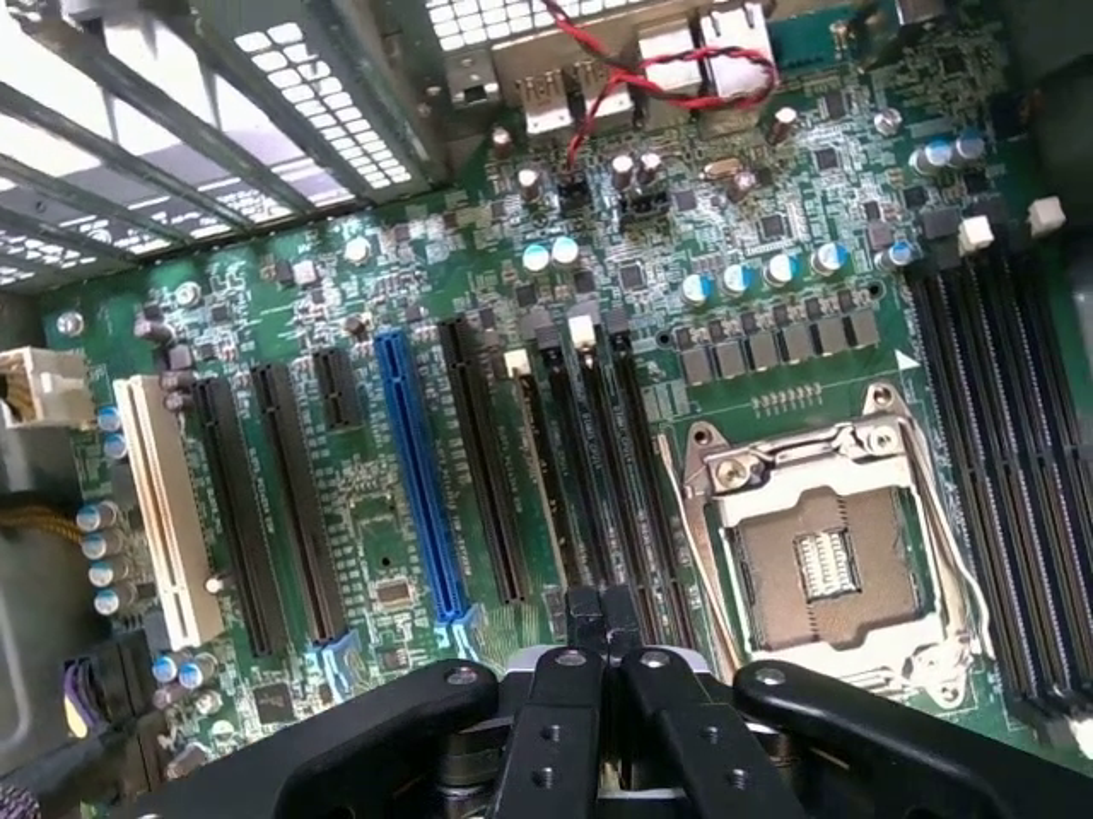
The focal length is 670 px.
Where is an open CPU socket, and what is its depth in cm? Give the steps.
Location: (820, 572)
Opposite edges: (726, 595), (948, 528)
Size in the image = sqrt((948 - 726)^2 + (595 - 528)^2) = 232 px
Physical size: about 7.1 cm
Depth = focal length * physical size / size in the image = 670 * 7.1 / 232 = 20.5 cm
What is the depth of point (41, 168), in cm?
15.0
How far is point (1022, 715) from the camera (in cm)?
19.8
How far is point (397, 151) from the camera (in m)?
0.18
